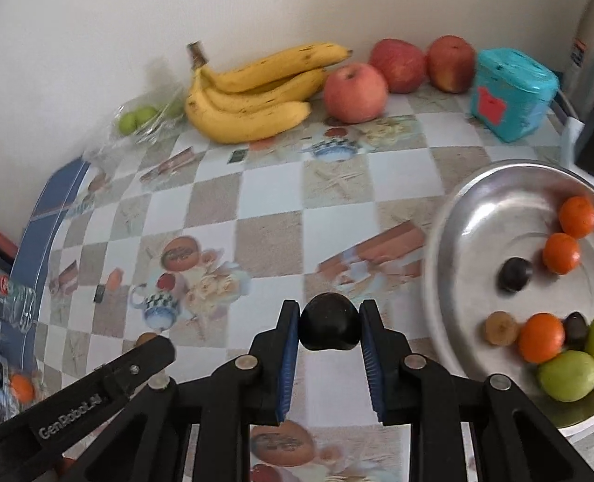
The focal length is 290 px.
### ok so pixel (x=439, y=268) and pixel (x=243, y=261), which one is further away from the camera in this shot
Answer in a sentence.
In this photo, of pixel (x=439, y=268) and pixel (x=243, y=261), the more distant one is pixel (x=243, y=261).

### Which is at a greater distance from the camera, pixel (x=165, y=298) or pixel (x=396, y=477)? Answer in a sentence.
Checking pixel (x=165, y=298) against pixel (x=396, y=477), the farther from the camera turns out to be pixel (x=165, y=298).

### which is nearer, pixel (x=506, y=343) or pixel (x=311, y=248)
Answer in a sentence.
Of pixel (x=506, y=343) and pixel (x=311, y=248), the camera is closer to pixel (x=506, y=343).

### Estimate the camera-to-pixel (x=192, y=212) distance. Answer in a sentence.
The estimated depth of pixel (x=192, y=212) from the camera is 0.301 m.

